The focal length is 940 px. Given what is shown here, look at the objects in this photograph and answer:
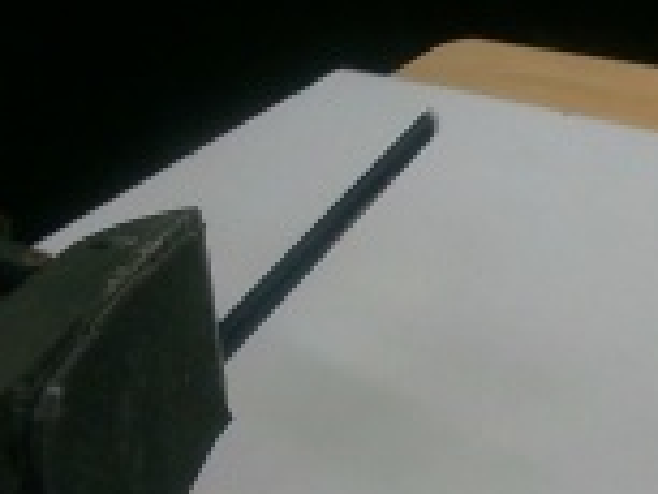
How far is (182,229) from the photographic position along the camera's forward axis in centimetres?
10.0

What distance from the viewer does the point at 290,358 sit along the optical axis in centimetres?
40.0

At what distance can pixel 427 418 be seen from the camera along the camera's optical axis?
0.344 m

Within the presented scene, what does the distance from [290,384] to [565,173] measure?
0.573 feet

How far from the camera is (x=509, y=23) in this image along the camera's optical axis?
1.604m

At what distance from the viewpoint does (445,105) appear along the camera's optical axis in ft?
1.830

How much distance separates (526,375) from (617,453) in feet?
0.179

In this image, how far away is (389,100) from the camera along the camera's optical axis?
582 mm

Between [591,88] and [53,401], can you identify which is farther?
[591,88]

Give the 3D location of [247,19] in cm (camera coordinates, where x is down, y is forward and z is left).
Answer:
(-32.6, 140.8, 10.8)

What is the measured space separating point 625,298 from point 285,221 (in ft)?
0.641

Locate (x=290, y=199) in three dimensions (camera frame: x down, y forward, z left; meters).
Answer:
(-0.025, 0.515, 0.018)

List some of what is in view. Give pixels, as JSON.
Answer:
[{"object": "dark stick", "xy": [329, 229]}]

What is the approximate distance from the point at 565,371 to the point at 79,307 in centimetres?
28.2

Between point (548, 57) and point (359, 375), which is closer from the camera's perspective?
point (359, 375)

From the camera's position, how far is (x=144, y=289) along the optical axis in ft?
0.289

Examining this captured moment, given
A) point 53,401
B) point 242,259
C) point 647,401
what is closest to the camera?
point 53,401

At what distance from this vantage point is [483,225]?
43.9 cm
